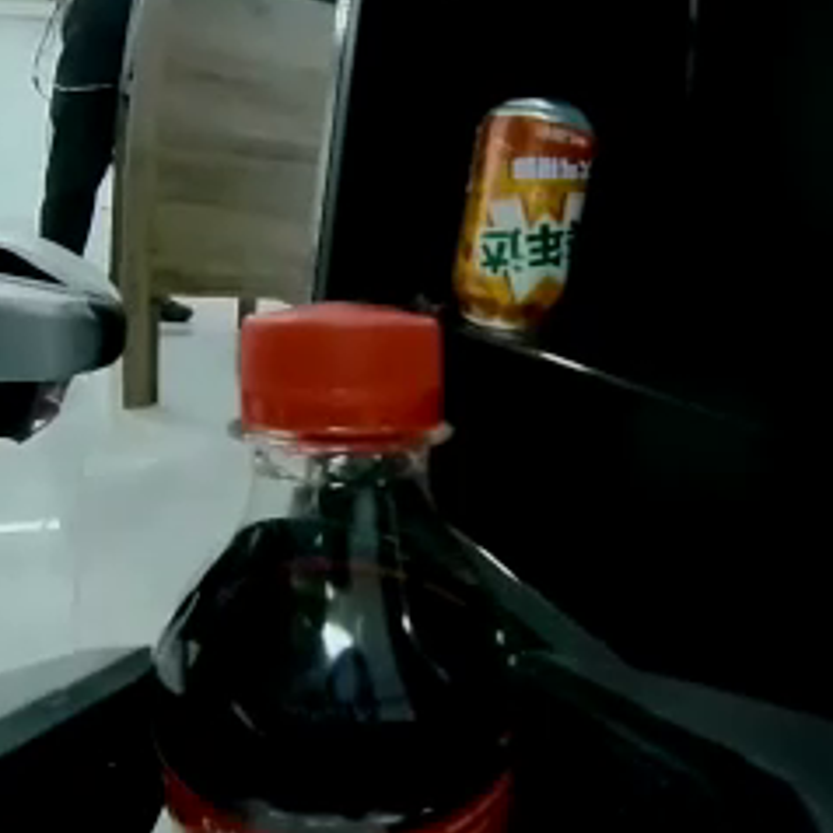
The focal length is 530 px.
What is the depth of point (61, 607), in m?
0.383
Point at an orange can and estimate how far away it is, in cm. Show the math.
Position in the image: (523, 222)
Edge pixels: (467, 207), (574, 226)
Size in the image = √((574 - 467)² + (226 - 207)²) = 109 px
Real size ≈ 5.7 cm
Distance from the camera = focal length · real size / size in the image = 530 · 5.7 / 109 = 27.7 cm
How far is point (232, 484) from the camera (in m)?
0.623
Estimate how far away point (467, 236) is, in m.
0.279
